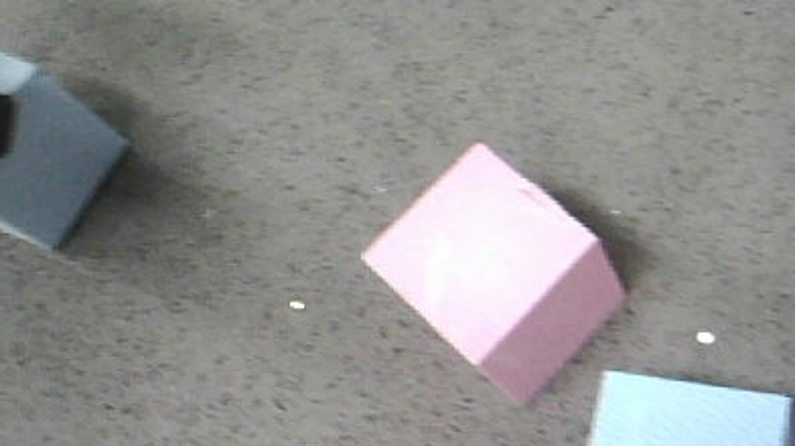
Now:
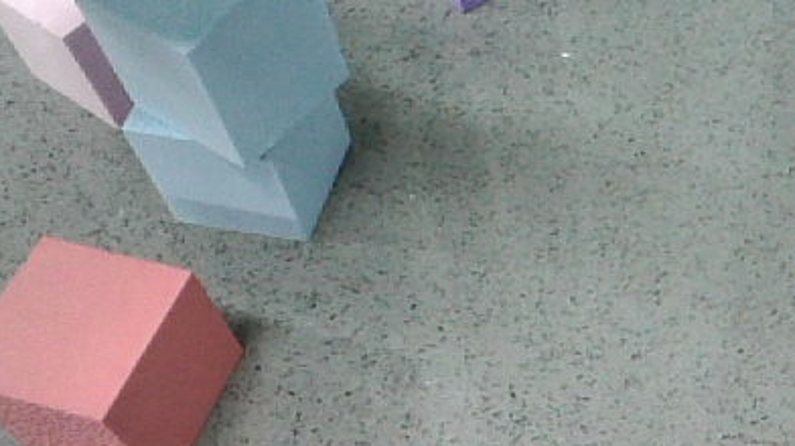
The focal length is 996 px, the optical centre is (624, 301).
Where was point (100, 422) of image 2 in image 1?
out of view
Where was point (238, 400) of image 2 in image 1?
out of view
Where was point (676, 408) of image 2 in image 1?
out of view
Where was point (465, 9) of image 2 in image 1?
out of view
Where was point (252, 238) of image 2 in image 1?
out of view
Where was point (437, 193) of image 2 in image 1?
out of view
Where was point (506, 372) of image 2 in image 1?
out of view
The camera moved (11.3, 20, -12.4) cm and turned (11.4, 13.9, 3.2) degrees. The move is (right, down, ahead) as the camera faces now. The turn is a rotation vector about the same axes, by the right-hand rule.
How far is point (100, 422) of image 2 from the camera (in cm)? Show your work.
In image 1: out of view, so can't triangulate
Estimated depth ≈ 33.1 cm
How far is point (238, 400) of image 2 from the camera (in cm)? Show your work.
In image 1: out of view, so can't triangulate
Estimated depth ≈ 40.0 cm
